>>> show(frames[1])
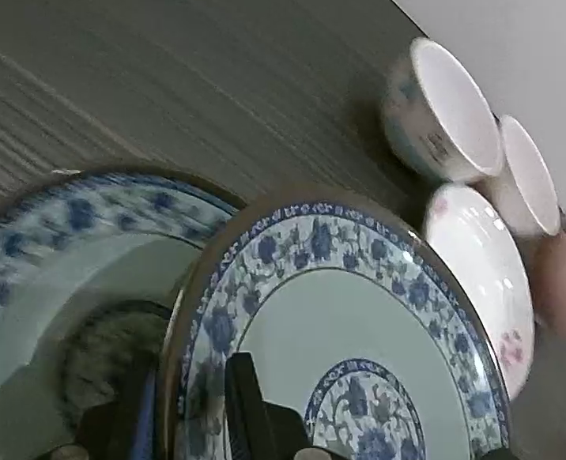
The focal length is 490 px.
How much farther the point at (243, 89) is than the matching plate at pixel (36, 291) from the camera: 121 mm.
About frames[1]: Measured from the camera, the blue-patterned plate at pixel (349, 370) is 183 mm away.
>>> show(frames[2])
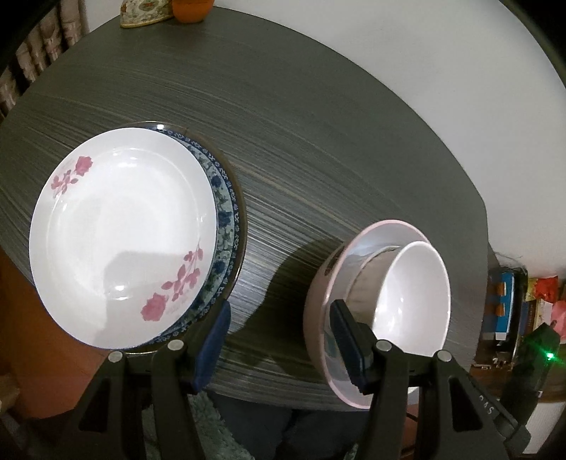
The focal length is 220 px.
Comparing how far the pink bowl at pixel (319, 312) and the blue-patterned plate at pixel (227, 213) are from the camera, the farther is the blue-patterned plate.
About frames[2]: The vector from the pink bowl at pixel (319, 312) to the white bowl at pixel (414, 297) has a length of 111 mm.
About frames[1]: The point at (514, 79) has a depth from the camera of 513 mm.
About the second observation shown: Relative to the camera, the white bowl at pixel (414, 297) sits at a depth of 169 mm.
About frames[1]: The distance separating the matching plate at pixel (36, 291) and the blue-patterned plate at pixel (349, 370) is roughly 124 mm.
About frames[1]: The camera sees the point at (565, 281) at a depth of 386 mm.
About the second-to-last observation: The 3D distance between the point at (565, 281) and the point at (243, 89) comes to 325 mm.
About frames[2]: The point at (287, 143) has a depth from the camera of 219 mm.
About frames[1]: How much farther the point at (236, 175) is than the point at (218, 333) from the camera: 125 mm.
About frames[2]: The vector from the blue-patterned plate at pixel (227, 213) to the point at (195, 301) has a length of 72 mm.
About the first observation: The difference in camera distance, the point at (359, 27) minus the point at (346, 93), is 59 mm.
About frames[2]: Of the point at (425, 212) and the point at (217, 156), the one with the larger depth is the point at (425, 212).
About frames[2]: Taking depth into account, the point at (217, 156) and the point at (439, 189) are 392 mm apart.
